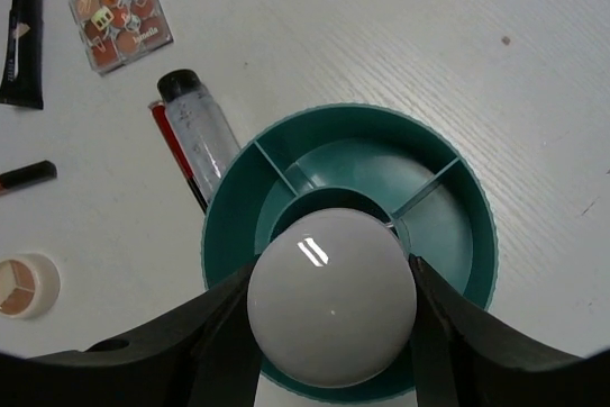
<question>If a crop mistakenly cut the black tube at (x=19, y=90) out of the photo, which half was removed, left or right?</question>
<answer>Left</answer>
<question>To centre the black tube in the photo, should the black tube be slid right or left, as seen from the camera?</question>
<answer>Right</answer>
